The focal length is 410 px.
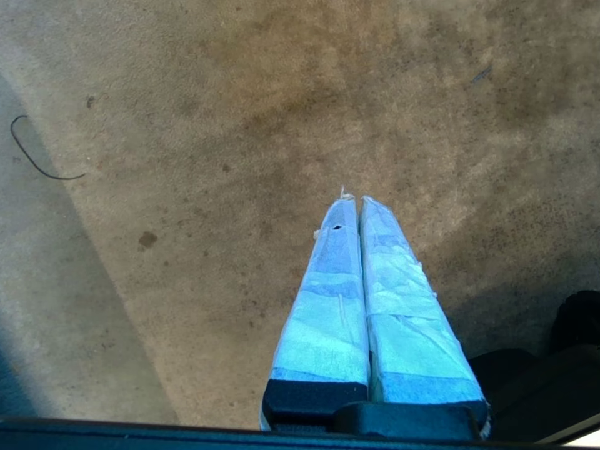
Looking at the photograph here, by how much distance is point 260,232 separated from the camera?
0.513 m

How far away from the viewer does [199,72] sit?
474 mm

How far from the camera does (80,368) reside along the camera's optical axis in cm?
57.7

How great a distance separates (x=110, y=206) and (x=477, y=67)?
0.471 metres

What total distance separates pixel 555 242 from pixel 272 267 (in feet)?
1.182

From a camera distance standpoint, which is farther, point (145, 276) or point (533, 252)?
point (145, 276)

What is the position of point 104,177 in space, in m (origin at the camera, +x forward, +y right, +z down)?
(0.510, -0.243, -0.058)

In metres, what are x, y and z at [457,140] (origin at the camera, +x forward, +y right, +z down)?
(0.471, 0.186, -0.100)

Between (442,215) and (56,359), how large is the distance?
1.847 ft

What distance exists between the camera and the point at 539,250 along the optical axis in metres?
0.495

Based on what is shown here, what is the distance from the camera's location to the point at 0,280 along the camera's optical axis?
0.556m

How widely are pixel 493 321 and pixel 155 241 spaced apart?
0.454 meters

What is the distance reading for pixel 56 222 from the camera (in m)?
0.529

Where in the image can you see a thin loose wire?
(30, 159)

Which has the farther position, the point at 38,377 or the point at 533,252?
the point at 38,377

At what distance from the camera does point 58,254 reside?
0.539m

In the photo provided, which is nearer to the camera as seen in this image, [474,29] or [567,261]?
[474,29]

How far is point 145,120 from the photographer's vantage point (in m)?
0.491
